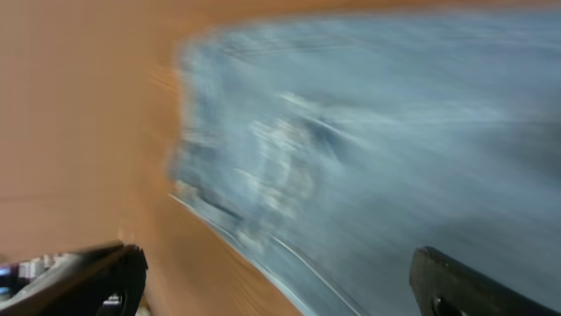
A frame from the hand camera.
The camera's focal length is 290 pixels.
At what distance from the camera does the spot at pixel [110, 26] appear, in m? Use a full sentence.
Answer:
From the look of it, the spot at pixel [110, 26] is 0.544 m from the camera.
how about the spot at pixel [280, 89], is it farther than 0.6 m from the camera
(Y/N)
Answer:
N
Estimate how far from the lens the spot at pixel [111, 222] is. (in m) Use a full sentence.
Answer:
Relative to the camera, the spot at pixel [111, 222] sits at a depth of 0.695 m.
Tell me the distance between the camera and the spot at pixel [231, 192]. (in m) Use a full sentence.
Answer:
In camera coordinates, the spot at pixel [231, 192] has a depth of 0.342 m.
So which is further, the spot at pixel [186, 211] or the spot at pixel [87, 94]? Use a full sentence.
Answer:
As for the spot at pixel [186, 211] and the spot at pixel [87, 94], the farther away is the spot at pixel [87, 94].
What's the z-distance of the spot at pixel [377, 254] from the camera, in m? Use a full sentence.
Answer:
The depth of the spot at pixel [377, 254] is 0.200 m.
Work out how far the spot at pixel [87, 94] is from the spot at pixel [377, 254]. (in m) Use a full sentence.
Answer:
Between the spot at pixel [87, 94] and the spot at pixel [377, 254], the distance is 0.617 m.
